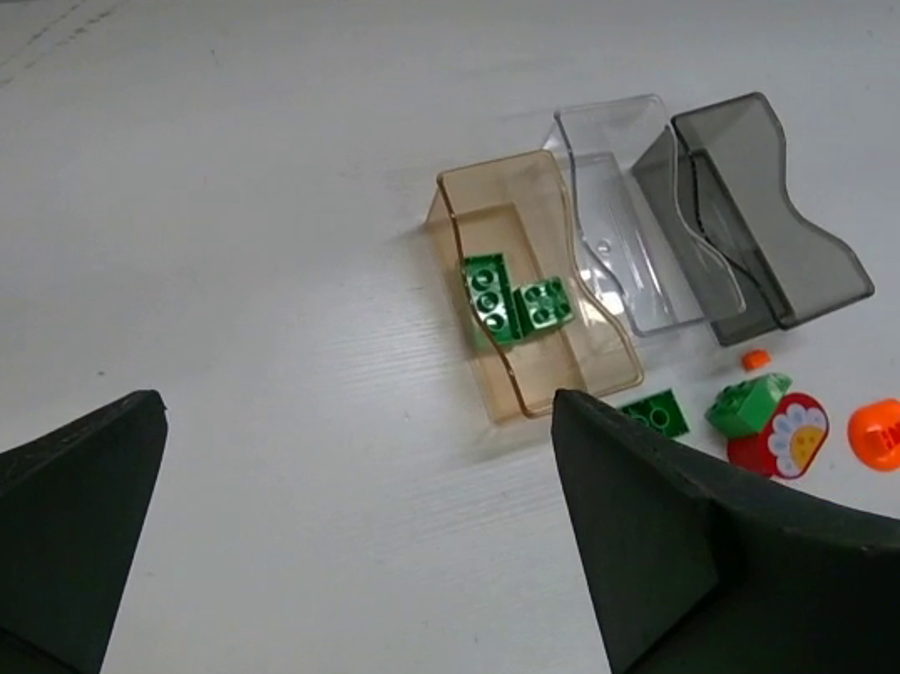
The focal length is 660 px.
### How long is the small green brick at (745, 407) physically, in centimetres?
5 cm.

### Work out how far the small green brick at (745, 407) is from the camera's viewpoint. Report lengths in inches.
17 in.

